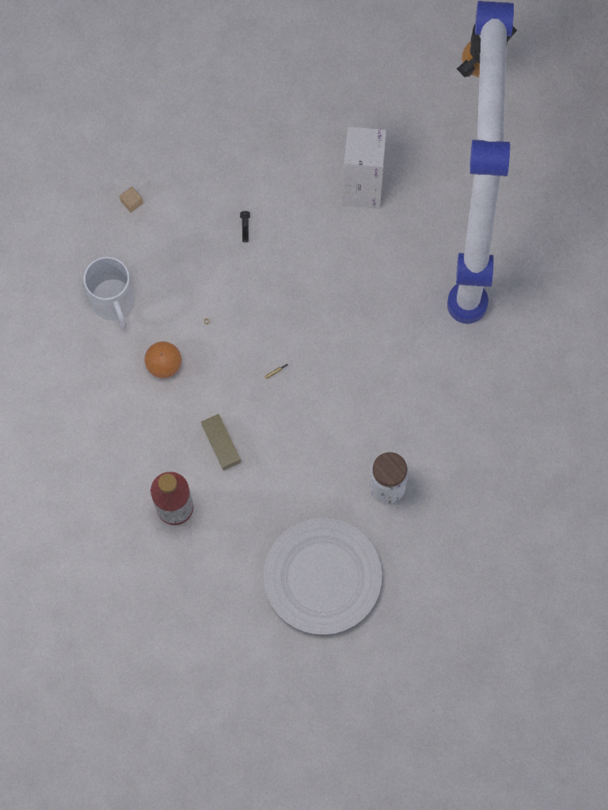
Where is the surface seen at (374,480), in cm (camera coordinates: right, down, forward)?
(11.9, 12.7, 338.5)

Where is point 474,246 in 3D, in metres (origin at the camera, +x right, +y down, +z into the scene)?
(0.282, -0.263, 3.327)

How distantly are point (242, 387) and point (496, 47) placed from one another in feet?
2.460

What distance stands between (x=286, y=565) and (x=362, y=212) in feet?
2.180

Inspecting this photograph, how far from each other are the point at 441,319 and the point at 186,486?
22.48 inches

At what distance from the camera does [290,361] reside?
3.559 metres

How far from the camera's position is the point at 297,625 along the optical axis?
11.203 ft

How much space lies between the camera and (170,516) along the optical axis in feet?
11.188

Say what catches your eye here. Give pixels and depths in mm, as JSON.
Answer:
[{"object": "bottle", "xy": [172, 497], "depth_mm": 3339}, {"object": "box", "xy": [363, 167], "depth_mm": 3458}]

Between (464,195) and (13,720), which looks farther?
(464,195)

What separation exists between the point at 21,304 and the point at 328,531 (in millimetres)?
688

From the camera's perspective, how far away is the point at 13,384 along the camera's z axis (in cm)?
355.2

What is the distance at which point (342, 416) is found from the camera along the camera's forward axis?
3.531 metres

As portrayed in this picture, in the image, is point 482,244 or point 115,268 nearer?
point 482,244

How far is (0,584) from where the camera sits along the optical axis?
3454 millimetres

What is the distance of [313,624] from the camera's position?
134.54 inches

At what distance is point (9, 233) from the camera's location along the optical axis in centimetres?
362.9
